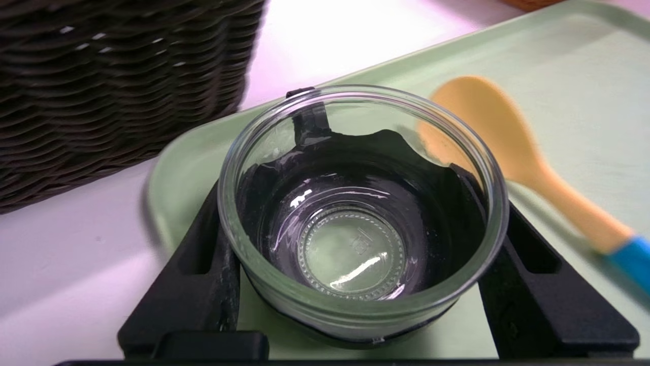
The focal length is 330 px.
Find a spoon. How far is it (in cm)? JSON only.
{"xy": [473, 98], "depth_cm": 15.8}
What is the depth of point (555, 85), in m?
0.22
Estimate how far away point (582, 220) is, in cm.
14.1
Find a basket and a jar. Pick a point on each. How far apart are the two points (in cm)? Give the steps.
Basket: at (123, 70), depth ≈ 10.5 cm
Jar: at (364, 308), depth ≈ 7.2 cm
Difference across the image ≈ 9.8 cm
Depth difference = 10.5 − 7.2 = 3.3 cm
Straight-line distance = √(difference across the image² + depth difference²) = √(9.8² + 3.3²) = 10.3 cm
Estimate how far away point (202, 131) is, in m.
0.16
